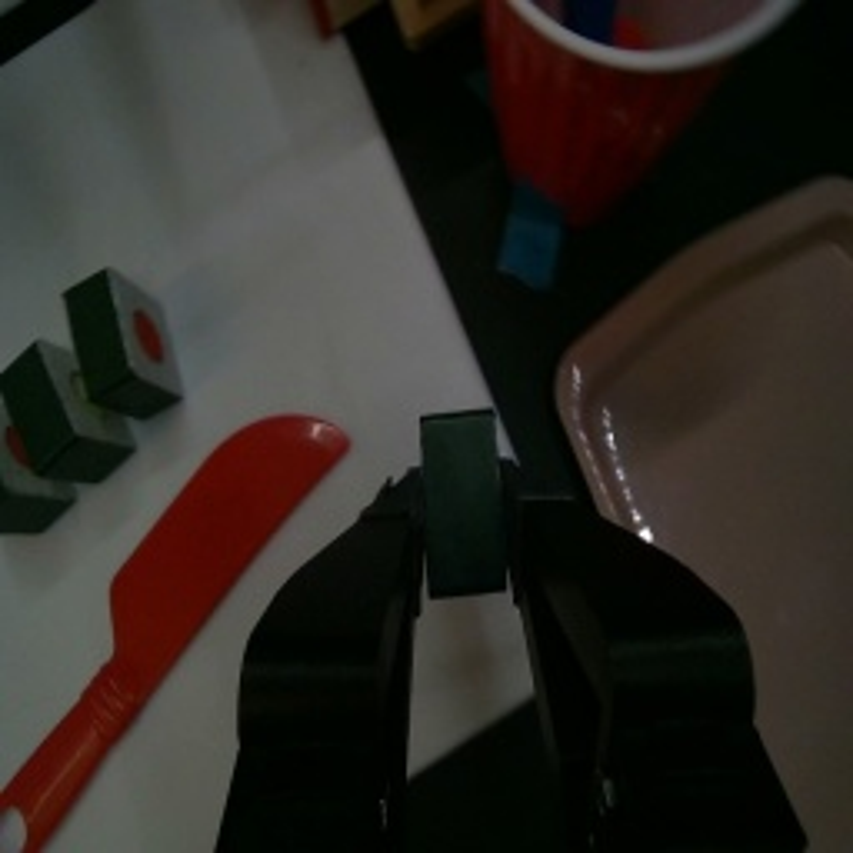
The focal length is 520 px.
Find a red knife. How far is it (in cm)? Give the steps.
Pixel: (254, 481)
Endpoints: (110, 587), (184, 644)
Size in pixels = √((184 - 110)² + (644 - 587)²) = 93 px
Physical size ≈ 3.9 cm
Distance = focal length × physical size / size in pixels = 520 × 3.9 / 93 = 21.8 cm
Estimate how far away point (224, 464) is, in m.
0.228
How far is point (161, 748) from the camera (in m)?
0.220
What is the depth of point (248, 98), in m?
0.245
